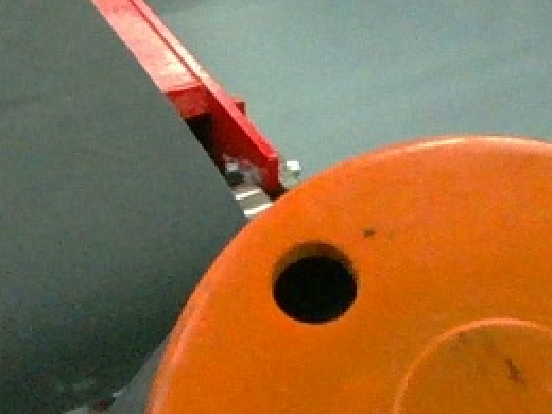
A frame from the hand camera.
- Are the camera and the orange cap at <527, 400> separated by more than 20 cm?
- No
- Farther one, the spot at pixel <37, 194> or the spot at pixel <410, 336>?
- The spot at pixel <37, 194>
- what depth is the spot at pixel <139, 230> at
[centimeters]
- 47.6 cm
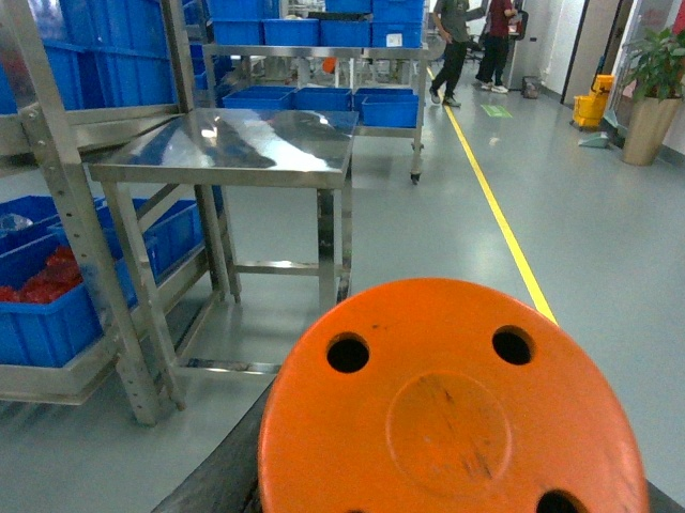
- Are the camera and the orange cap at <450, 412> separated by more than 20 cm?
- No
- Farther one, the spot at pixel <153, 112> or the spot at pixel <529, 426>?
- The spot at pixel <153, 112>
- what depth is the spot at pixel <168, 357> at
[centimeters]
- 122.4 cm
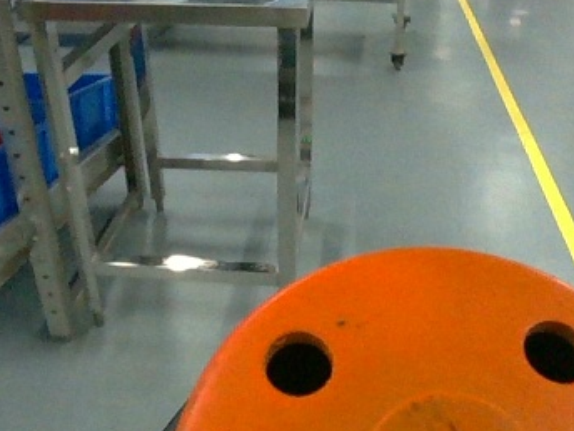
- Are the camera and the spot at pixel <137, 264> separated by more than 240 cm?
- No
- Farther one, the spot at pixel <137, 207> or the spot at pixel <387, 428>?
- The spot at pixel <137, 207>
- what depth is the spot at pixel <324, 329> at
[centimeters]
- 8.2 cm
